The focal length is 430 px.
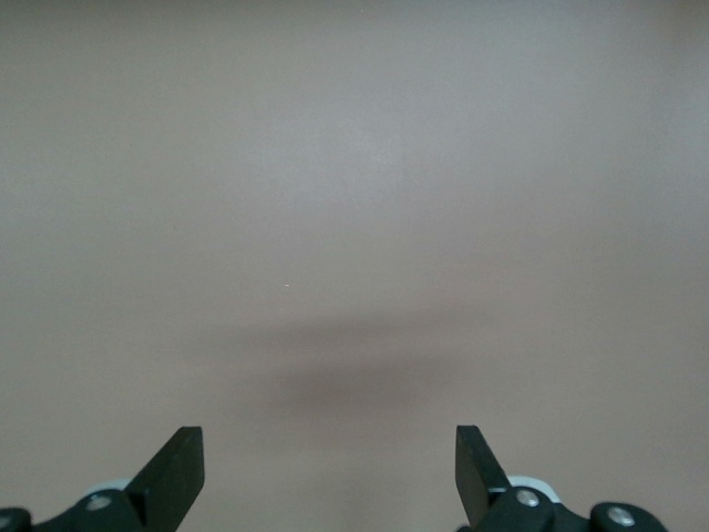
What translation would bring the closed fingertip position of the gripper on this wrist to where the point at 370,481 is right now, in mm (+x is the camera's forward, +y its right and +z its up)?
(462, 29, -246)

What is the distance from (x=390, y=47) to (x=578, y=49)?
9.79 inches

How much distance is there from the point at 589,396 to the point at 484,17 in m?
0.542

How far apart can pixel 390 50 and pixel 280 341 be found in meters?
0.418

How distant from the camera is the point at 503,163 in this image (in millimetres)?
577

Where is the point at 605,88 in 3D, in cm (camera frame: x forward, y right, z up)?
(56.7, 33.0, 24.3)

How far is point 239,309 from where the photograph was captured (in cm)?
59.6

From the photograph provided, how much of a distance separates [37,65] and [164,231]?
26.5 centimetres

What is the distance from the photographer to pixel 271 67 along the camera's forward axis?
55.9 cm

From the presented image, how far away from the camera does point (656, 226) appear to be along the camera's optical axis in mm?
588

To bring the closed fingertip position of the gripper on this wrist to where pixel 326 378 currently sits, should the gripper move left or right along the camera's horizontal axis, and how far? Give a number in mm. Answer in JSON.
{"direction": "left", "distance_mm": 35}

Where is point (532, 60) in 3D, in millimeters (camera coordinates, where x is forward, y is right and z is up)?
(562, 230, 277)

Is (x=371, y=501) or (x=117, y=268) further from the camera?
(x=371, y=501)

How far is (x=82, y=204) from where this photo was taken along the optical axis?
578 mm

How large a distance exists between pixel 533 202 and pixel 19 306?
724mm

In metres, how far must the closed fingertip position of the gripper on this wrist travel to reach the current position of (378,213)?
0.443

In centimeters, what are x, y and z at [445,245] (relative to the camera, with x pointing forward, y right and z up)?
(58.9, 12.0, 3.5)

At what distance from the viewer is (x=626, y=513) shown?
9.4 cm

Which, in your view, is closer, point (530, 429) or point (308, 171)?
point (308, 171)

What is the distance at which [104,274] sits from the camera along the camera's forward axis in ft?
1.932

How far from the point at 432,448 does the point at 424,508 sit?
0.095 meters

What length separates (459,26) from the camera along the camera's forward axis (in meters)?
0.556

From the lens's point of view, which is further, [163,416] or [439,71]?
[163,416]

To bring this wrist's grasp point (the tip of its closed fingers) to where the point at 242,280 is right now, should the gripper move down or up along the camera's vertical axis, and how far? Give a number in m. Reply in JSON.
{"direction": "up", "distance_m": 0.048}

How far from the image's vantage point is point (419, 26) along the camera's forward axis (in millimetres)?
555
